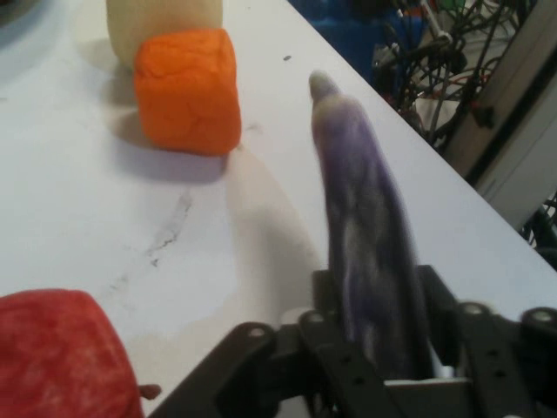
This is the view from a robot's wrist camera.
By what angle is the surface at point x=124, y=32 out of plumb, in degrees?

1°

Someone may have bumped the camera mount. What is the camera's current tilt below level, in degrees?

46°

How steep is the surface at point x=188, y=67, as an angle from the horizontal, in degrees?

24°

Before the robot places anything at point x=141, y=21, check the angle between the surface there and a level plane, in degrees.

78°

